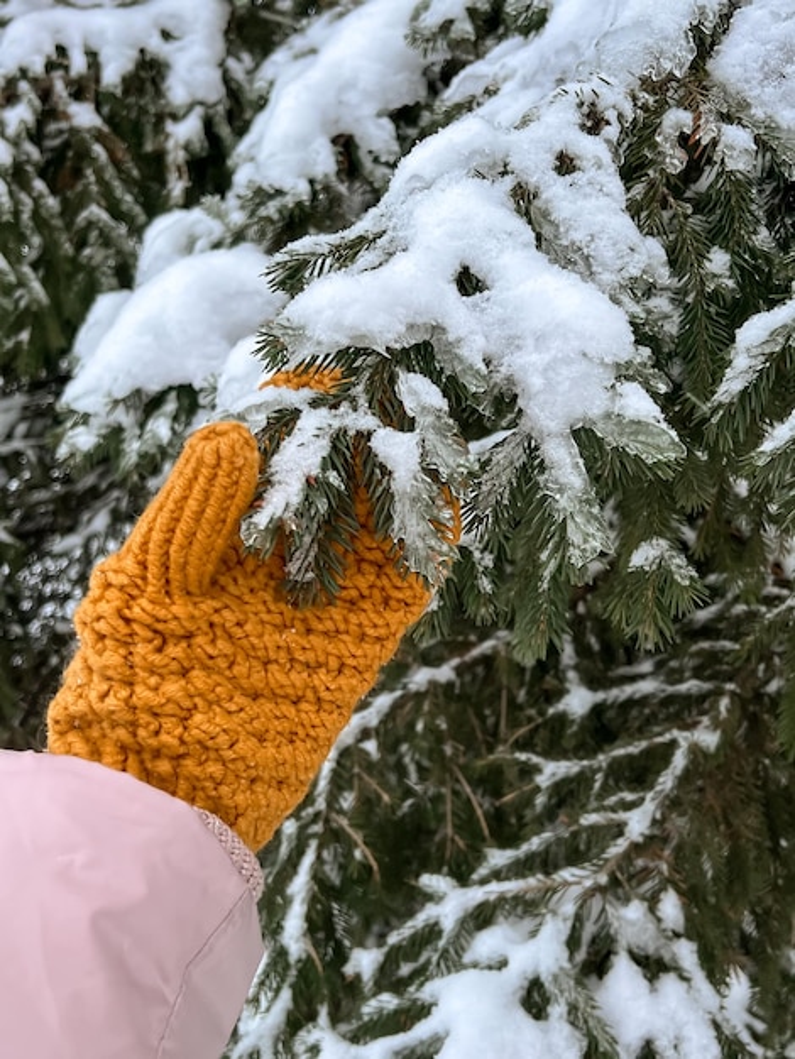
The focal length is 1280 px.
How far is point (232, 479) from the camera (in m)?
0.52
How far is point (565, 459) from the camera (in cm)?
54.8
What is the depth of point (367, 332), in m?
0.54
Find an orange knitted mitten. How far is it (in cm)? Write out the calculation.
Pixel: (224, 650)
Opposite edges: (186, 799), (251, 437)
Size in pixels = √((251 − 186)² + (799 − 437)²) = 368 px
Actual size ≈ 15.5 cm
Depth = focal length × actual size ÷ size in pixels = 1280 × 15.5 ÷ 368 = 53.9 cm
